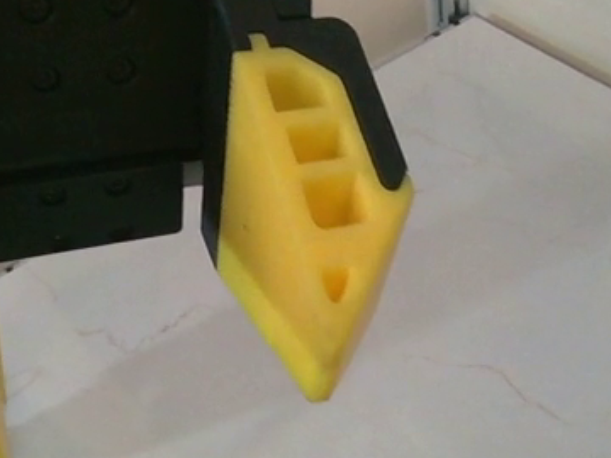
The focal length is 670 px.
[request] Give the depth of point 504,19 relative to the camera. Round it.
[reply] 86 centimetres, roughly.
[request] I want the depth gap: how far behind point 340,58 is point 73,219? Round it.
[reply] Around 2 centimetres, I think.
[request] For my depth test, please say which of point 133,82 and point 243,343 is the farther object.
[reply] Point 243,343 is the farther one.
